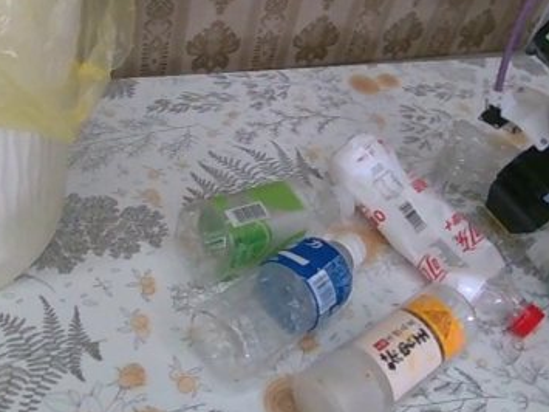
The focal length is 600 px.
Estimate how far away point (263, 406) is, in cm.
43.4
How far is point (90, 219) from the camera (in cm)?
52.0
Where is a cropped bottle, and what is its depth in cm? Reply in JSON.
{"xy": [228, 234], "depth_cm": 46.7}
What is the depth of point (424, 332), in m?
0.440
